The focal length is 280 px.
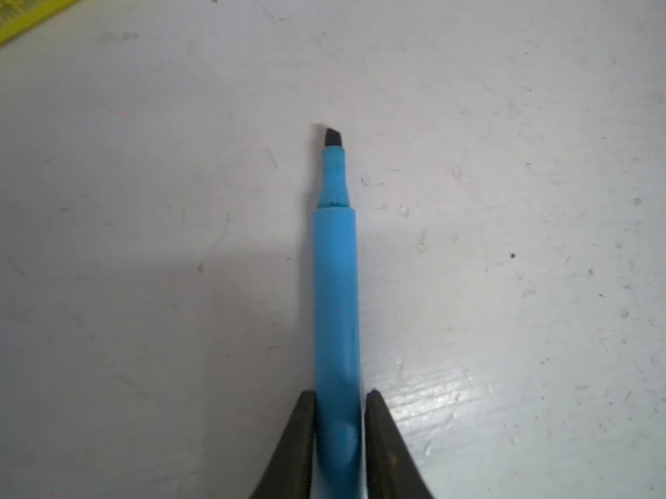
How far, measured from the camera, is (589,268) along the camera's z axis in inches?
4.56

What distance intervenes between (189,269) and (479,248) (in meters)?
0.104

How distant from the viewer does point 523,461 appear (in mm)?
109

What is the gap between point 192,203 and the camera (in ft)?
0.301

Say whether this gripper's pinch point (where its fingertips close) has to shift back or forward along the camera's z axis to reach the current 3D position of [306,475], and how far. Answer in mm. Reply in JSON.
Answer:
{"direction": "back", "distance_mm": 23}

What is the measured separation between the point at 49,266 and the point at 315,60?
104mm

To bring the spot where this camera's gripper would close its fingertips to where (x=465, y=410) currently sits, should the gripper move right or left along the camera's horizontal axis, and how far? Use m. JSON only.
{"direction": "right", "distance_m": 0.049}

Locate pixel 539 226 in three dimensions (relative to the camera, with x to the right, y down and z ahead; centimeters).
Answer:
(8.4, -0.9, 11.2)

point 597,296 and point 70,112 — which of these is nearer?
point 70,112

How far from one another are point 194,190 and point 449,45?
0.353 ft

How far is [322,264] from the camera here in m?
0.089

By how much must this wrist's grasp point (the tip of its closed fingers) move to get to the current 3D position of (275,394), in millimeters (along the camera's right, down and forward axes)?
(-21, -3, 1)

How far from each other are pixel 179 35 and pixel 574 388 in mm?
192

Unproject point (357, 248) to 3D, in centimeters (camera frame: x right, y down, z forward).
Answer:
(0.9, -0.1, 10.0)

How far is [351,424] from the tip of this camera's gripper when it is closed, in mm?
10

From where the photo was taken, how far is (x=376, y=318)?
3.99 inches

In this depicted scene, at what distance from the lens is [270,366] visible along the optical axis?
96mm

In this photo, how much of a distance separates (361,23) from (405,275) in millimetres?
88

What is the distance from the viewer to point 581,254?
0.378 ft

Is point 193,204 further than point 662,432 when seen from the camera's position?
No

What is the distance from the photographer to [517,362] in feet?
0.359

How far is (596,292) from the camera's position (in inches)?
4.58

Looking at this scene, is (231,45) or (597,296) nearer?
(231,45)

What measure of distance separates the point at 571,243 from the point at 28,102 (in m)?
0.196

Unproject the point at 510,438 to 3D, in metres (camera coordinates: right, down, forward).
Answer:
(0.069, 0.069, 0.109)
